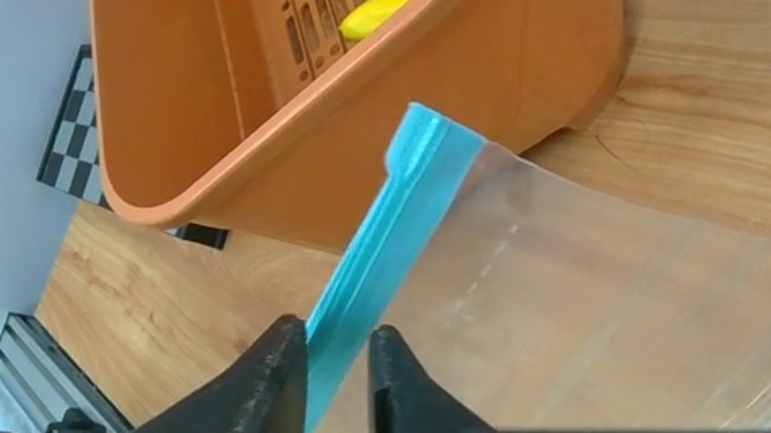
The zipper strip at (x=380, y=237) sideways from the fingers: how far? Right 0.4 inches
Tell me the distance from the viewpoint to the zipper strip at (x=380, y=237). 5.8 inches
